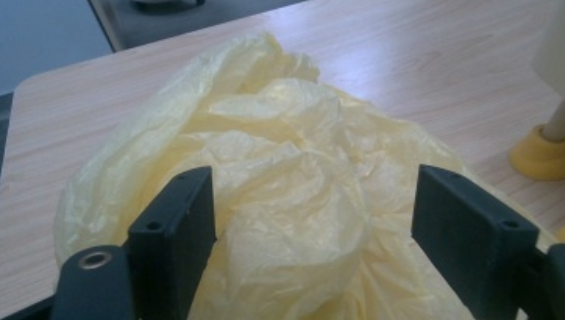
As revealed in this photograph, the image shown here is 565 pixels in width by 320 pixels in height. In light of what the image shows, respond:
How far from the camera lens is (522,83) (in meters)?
0.31

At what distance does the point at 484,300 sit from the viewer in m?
0.07

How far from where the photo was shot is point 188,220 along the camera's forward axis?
0.244ft

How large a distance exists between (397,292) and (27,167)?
0.29m

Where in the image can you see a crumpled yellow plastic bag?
(292, 209)

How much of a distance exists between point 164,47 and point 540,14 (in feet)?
1.42

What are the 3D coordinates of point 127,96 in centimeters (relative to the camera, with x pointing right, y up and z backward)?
(-15.3, 6.3, -33.4)

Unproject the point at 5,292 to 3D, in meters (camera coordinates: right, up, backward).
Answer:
(-0.171, -0.082, -0.204)

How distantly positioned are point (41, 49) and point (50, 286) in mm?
1363

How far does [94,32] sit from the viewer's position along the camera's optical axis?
1.28 m

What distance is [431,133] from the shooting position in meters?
0.28

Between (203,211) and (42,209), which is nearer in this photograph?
(203,211)

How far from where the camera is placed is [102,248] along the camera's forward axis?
0.07 metres

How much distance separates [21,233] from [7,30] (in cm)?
129.8

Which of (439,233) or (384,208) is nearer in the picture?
(439,233)

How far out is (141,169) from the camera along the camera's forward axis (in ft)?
0.36

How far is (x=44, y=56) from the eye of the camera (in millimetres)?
1261
